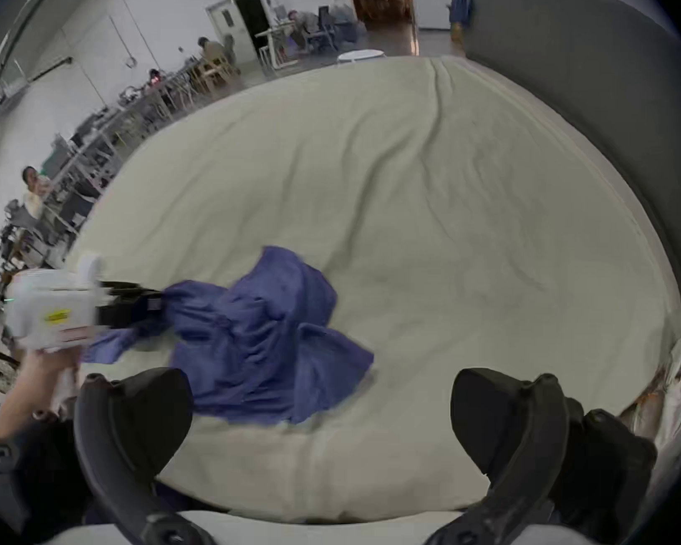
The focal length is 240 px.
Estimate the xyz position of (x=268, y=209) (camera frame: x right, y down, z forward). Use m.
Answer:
(-0.126, -0.111, 0.394)

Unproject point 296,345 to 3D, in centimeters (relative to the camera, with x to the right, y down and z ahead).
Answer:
(-4.8, 8.2, 25.6)

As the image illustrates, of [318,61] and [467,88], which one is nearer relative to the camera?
[467,88]

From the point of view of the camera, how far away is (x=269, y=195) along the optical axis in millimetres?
412

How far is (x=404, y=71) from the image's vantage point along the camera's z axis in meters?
0.68

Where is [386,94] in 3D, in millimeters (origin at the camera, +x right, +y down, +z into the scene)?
(149, -521, 564)

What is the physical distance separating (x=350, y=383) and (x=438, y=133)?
49.8 cm

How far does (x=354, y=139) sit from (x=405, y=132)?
115mm

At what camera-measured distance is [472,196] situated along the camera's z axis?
333 millimetres

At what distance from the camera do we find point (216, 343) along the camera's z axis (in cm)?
26.7

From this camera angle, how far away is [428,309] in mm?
268

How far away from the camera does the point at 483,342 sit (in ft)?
0.78

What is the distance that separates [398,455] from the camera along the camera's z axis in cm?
19.7

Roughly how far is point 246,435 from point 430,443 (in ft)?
0.67

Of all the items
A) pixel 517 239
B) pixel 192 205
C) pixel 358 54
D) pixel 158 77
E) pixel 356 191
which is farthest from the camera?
pixel 158 77

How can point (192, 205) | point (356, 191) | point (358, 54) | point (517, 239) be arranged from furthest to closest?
1. point (358, 54)
2. point (192, 205)
3. point (356, 191)
4. point (517, 239)

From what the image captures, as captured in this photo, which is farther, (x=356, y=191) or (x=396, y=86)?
(x=396, y=86)

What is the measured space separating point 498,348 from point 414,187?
26.8 cm

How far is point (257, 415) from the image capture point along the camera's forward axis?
23.0cm

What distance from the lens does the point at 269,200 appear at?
0.41m

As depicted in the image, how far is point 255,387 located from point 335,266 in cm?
18.2

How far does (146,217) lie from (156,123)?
4.90 metres

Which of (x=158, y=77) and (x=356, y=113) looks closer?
(x=356, y=113)
